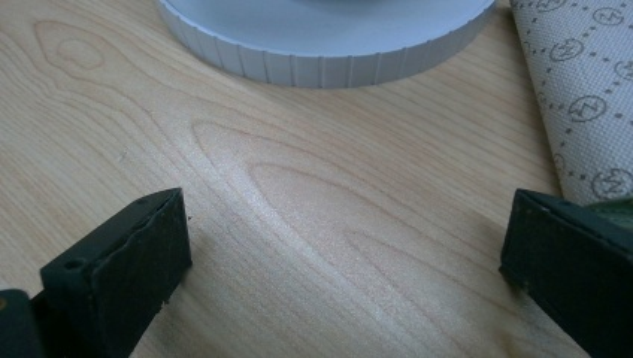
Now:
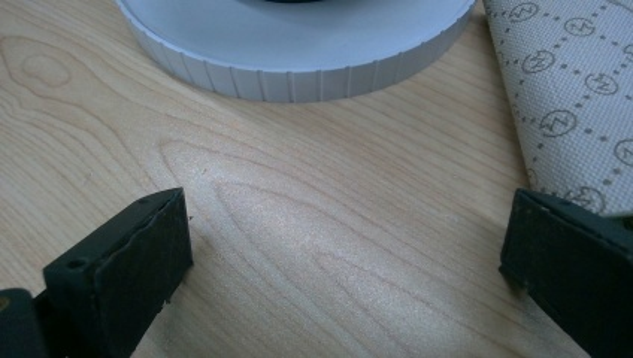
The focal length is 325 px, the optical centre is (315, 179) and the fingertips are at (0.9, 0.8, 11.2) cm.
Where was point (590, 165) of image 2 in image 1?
[620, 148]
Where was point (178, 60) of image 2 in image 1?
[211, 44]
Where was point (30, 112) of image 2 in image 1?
[66, 93]
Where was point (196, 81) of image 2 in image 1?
[226, 65]
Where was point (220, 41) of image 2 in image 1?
[252, 26]
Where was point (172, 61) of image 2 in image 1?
[204, 46]
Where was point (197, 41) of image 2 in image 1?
[230, 25]
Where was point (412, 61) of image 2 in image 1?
[439, 50]
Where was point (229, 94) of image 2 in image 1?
[259, 79]
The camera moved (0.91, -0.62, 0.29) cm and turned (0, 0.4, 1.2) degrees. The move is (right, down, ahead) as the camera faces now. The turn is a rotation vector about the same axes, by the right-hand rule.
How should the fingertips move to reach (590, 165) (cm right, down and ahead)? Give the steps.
In image 1: (620, 148)
Lens distortion: small
Without the rotation = (620, 148) rotated by (0, -0.4, -1.2) degrees = (615, 142)
Disparity in x = 615 - 590 = 25 px
Pixels from centre = 615 - 315 = 300 px
Depth = (focal length * move right - pixels from centre * move ahead) / disparity = (325 * 0.91 - 300 * 0.29) / 25 = (295.75 - 87) / 25 = 208.75 / 25 = 8.3 cm
Right of the camera = (x - centre x) * depth / focal length = (590 - 315) * 8.3 / 325 = 7.0 cm
Down from the camera = (y - centre y) * depth / focal length = (165 - 179) * 8.3 / 325 = -0.4 cm
Offset = (right, down, depth) - fingertips = (7.0, -0.4, 8.3) - (0.9, 0.8, 11.2) = (6.1, -1.2, -2.9) cm
Between the fingers? no
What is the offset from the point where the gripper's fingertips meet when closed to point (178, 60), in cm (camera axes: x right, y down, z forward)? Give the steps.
In image 1: (211, 44)
Lens distortion: small
Without the rotation = (211, 44) rotated by (0, -0.4, -1.2) degrees = (206, 46)
Disparity in x = 206 - 178 = 28 px
Pixels from centre = 206 - 315 = -109 px
Depth = (focal length * move right - pixels from centre * move ahead) / disparity = (325 * 0.91 - (-109) * 0.29) / 28 = (295.75 - (-31.61)) / 28 = 327.36 / 28 = 11.7 cm
Right of the camera = (x - centre x) * depth / focal length = (178 - 315) * 11.7 / 325 = -4.9 cm
Down from the camera = (y - centre y) * depth / focal length = (60 - 179) * 11.7 / 325 = -4.3 cm
Offset = (right, down, depth) - fingertips = (-4.9, -4.3, 11.7) - (0.9, 0.8, 11.2) = (-5.8, -5.1, 0.5) cm
Between the fingers? no
